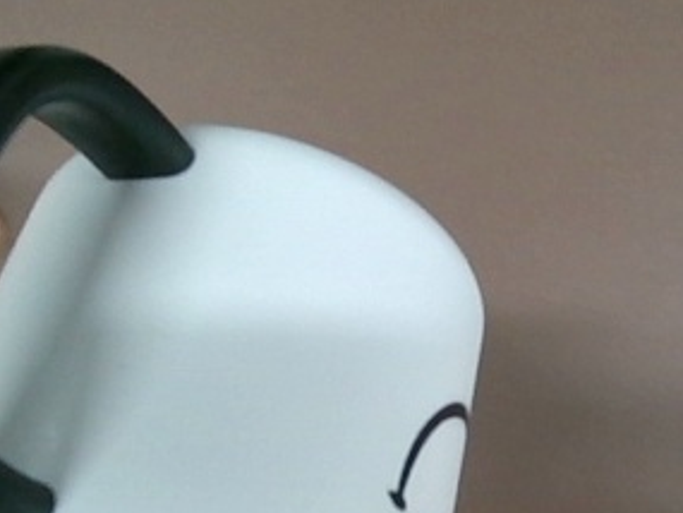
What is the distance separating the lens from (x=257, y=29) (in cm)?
46.0

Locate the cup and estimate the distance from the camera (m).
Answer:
(183,451), 0.126 m

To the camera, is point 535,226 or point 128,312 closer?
point 128,312

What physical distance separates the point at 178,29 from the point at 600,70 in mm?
205

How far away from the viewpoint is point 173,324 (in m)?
0.134

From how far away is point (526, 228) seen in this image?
1.496ft

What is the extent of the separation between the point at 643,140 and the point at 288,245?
0.360m

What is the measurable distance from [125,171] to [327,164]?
0.033 metres

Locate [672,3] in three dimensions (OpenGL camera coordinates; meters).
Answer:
(0.169, 0.129, -0.471)

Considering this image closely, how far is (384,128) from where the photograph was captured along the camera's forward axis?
45.8cm

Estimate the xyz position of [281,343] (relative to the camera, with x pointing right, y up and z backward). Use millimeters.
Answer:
(-9, -13, -139)

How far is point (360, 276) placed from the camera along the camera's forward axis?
0.493 ft

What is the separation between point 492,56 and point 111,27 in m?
0.179

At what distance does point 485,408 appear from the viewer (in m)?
0.446

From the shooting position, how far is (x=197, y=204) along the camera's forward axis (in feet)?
0.473

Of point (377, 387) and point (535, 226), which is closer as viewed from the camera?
point (377, 387)

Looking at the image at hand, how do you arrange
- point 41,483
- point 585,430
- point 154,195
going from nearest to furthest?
1. point 41,483
2. point 154,195
3. point 585,430

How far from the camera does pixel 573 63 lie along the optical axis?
1.527 feet
